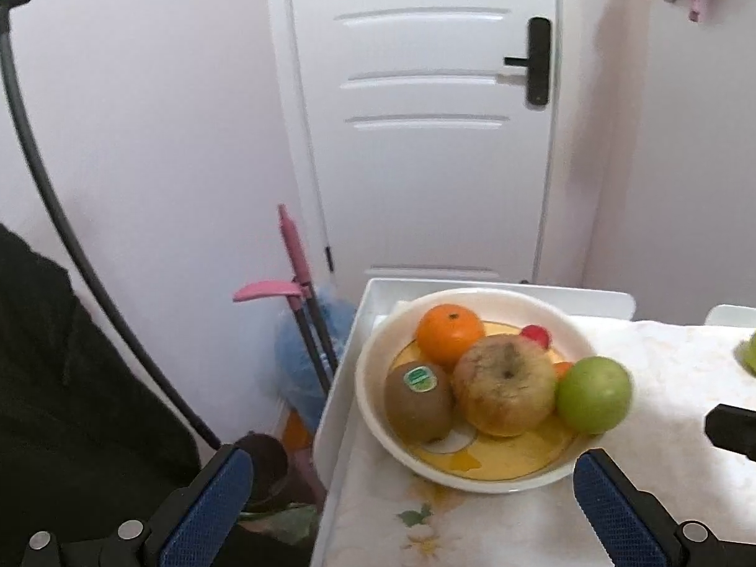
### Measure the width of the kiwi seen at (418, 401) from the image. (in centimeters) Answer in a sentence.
The kiwi seen at (418, 401) is approximately 4.8 centimeters in width.

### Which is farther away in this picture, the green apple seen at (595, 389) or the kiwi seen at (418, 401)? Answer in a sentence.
Depth comparison of the green apple seen at (595, 389) and the kiwi seen at (418, 401): the farther is the kiwi.

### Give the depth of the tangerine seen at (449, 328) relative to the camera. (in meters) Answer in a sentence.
The z-distance from the camera to the tangerine seen at (449, 328) is 0.294 meters.

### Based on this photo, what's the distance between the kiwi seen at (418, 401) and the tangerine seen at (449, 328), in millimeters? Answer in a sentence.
Measured point to point, the kiwi seen at (418, 401) and the tangerine seen at (449, 328) are 68 millimeters apart.

